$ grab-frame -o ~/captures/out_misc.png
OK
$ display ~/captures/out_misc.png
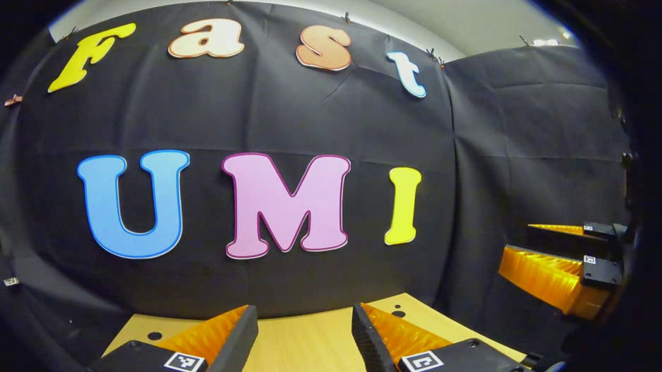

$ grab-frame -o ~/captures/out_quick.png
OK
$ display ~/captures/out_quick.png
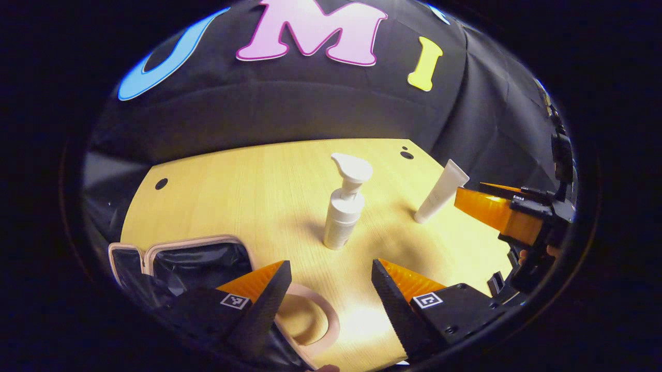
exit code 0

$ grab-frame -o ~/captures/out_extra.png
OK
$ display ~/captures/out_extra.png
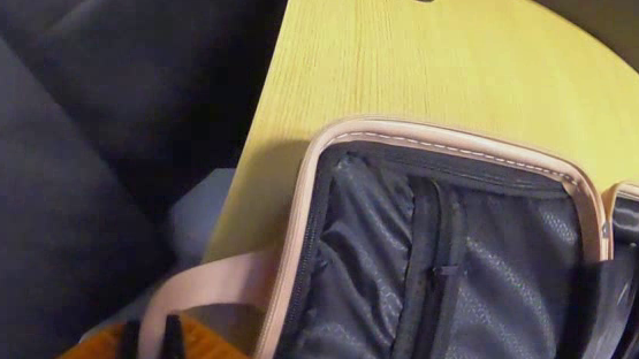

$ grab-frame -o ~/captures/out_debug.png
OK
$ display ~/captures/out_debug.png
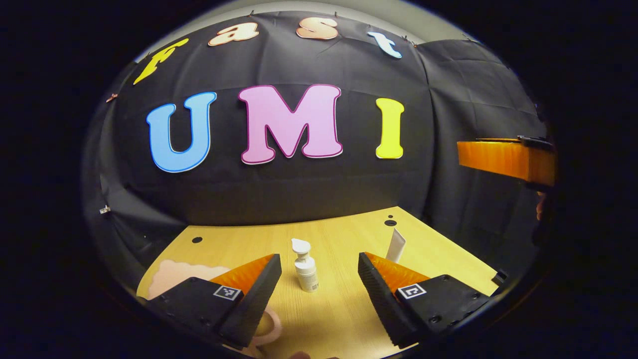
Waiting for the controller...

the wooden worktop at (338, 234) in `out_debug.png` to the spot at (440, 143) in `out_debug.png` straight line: 806mm
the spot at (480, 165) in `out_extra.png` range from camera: 262mm
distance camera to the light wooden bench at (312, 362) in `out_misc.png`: 393mm
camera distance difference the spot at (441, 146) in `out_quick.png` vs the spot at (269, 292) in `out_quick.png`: 724mm
